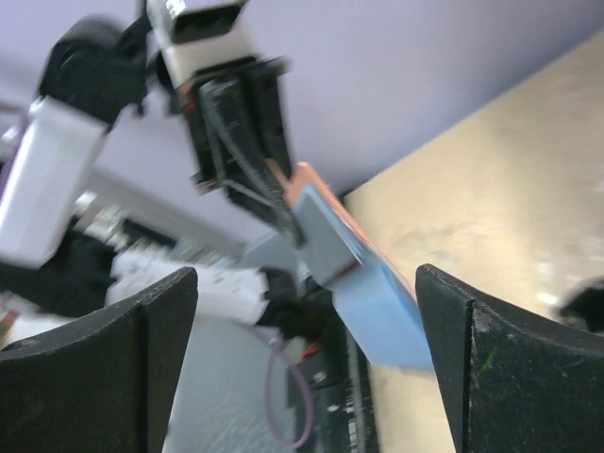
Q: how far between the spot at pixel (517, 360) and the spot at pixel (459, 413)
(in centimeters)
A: ~4.1 centimeters
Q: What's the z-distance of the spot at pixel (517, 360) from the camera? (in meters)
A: ~0.077 meters
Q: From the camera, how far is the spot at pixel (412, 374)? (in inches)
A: ~18.9 inches
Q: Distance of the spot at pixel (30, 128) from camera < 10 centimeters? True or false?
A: false
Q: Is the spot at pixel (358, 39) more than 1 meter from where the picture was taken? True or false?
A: false
